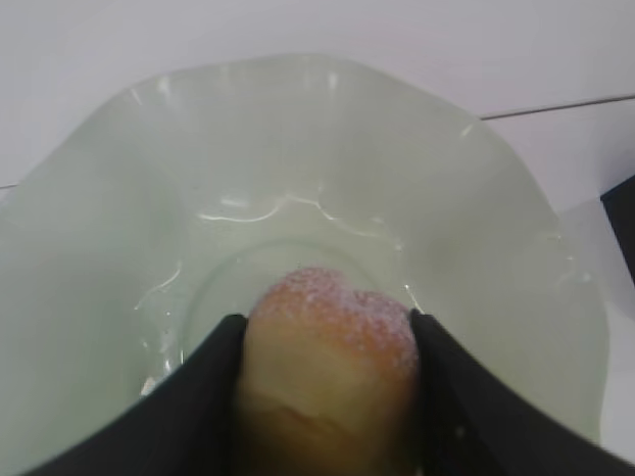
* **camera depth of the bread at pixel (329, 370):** 9.3 centimetres
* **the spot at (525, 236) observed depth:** 19.5 centimetres
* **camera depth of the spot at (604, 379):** 22.4 centimetres
